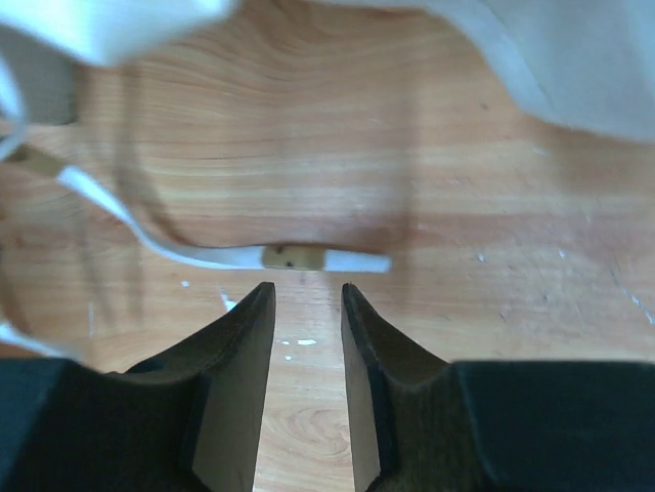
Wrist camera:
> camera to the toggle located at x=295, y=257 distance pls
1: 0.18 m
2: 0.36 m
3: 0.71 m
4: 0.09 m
1: 0.18 m
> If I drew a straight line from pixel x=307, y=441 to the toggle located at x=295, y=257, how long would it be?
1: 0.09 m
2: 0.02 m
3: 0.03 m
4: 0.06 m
1: 0.09 m
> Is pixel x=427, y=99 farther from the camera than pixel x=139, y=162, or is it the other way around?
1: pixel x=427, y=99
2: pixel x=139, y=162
2: pixel x=139, y=162
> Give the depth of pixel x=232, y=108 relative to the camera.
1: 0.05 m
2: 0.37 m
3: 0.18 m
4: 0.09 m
3: 0.18 m
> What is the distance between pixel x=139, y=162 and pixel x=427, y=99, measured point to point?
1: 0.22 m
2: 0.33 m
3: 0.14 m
3: 0.14 m
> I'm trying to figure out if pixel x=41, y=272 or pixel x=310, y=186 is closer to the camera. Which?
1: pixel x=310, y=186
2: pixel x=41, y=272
1: pixel x=310, y=186
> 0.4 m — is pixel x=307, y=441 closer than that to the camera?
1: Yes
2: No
1: Yes
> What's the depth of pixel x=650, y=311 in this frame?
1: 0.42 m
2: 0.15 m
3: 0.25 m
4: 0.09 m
2: 0.15 m
